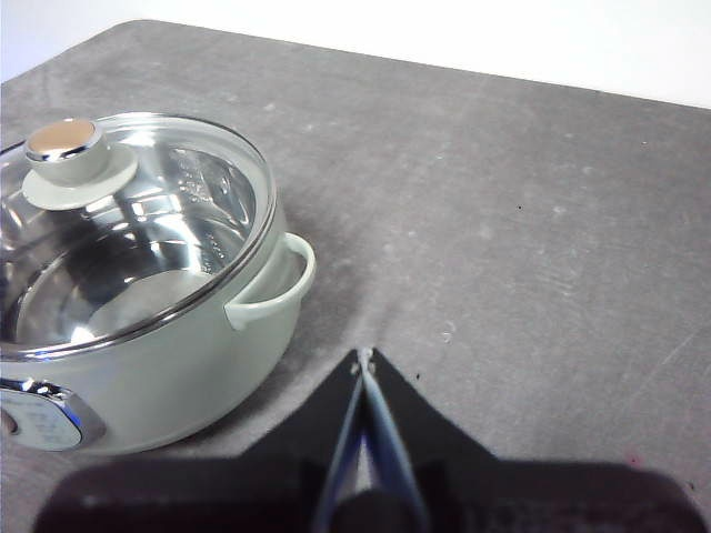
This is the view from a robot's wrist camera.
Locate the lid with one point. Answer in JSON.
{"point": [121, 244]}
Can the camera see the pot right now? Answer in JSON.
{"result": true}
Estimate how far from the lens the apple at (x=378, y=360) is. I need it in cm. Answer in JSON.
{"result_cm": null}
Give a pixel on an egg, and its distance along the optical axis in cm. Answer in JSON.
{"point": null, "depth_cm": null}
